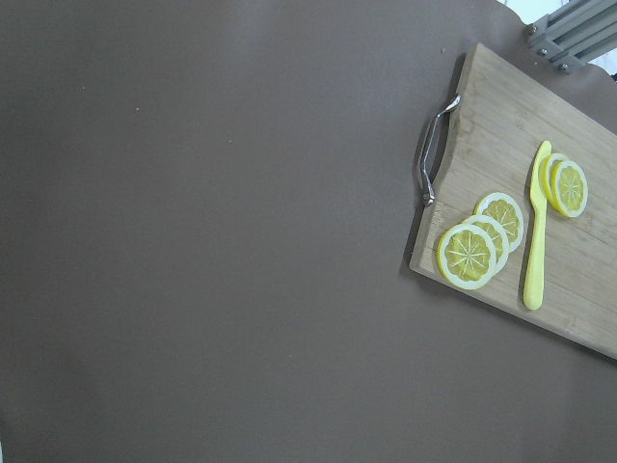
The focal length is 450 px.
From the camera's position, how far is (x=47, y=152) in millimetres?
306

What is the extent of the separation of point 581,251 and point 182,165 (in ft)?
1.32

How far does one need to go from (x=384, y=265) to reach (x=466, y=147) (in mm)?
140

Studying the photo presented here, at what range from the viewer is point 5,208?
0.29m

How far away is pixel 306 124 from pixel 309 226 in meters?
0.09

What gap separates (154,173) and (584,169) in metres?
0.43

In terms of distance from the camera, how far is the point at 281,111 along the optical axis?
1.230 feet

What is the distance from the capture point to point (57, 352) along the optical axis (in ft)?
0.96

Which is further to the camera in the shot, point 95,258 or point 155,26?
point 155,26

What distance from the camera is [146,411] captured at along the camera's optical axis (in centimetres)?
30.8

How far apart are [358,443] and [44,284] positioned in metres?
0.26

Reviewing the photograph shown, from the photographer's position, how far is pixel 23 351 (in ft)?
0.94

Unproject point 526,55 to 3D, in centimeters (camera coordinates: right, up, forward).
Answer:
(23.8, 19.5, 48.8)

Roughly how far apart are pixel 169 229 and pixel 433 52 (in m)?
0.31

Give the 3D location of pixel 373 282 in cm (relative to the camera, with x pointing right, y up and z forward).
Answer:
(5.6, -4.1, 38.6)

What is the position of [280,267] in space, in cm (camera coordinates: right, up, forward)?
(-2.3, -2.7, 35.7)

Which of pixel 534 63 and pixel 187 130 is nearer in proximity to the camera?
pixel 187 130

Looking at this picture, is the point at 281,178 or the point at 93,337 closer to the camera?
the point at 93,337

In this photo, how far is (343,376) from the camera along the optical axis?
1.197 ft

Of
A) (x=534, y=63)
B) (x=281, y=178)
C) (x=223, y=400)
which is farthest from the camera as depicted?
(x=534, y=63)

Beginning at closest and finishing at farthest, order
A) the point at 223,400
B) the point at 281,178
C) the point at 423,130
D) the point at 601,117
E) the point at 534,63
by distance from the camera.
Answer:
1. the point at 223,400
2. the point at 281,178
3. the point at 423,130
4. the point at 534,63
5. the point at 601,117

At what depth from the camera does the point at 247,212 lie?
35.3cm

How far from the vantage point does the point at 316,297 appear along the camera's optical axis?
365 millimetres
